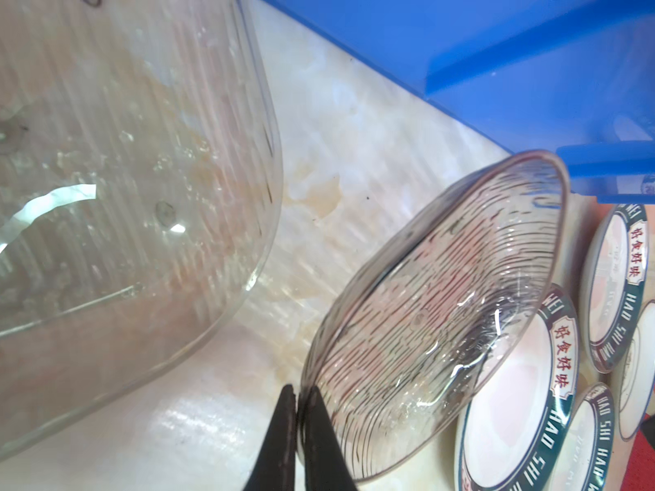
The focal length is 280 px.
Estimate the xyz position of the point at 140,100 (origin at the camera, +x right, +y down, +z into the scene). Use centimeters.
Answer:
(-6.0, -4.4, 8.2)

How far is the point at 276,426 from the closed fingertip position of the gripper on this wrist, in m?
0.02

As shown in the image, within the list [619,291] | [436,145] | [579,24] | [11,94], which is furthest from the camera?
[619,291]

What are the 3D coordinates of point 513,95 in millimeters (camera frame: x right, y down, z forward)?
(87, -67, 139)

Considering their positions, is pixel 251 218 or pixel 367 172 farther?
pixel 367 172

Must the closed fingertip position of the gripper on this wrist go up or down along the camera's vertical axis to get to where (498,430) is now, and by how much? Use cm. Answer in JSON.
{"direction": "down", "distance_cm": 8.8}

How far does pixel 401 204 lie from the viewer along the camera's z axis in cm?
15.4

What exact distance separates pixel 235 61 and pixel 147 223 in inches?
2.50

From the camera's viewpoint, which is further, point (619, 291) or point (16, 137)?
point (619, 291)

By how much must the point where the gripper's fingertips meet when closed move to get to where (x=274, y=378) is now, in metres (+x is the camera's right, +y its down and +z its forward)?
(-0.013, 0.006, 0.026)

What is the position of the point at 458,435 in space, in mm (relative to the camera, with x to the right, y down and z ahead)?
(82, 113, 186)

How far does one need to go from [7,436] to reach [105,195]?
2.82 inches

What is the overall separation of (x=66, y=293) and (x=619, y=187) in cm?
35.4

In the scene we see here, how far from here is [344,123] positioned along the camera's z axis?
12.8 centimetres

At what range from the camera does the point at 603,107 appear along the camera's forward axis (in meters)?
0.14

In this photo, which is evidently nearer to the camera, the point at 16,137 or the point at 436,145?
the point at 16,137

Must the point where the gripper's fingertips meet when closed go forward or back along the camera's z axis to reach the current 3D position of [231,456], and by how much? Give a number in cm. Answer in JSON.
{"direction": "forward", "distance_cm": 1.9}

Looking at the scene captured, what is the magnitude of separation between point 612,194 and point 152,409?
14.01 inches

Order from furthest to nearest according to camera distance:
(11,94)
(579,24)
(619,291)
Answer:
(619,291) → (579,24) → (11,94)

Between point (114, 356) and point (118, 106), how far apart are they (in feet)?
0.25

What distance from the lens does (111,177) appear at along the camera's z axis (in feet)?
0.26

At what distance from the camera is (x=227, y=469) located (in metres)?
0.11

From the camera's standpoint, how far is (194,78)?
90 millimetres

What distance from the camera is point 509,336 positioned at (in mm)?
177

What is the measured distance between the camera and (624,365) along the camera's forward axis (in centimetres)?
38.6

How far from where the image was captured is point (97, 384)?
0.273ft
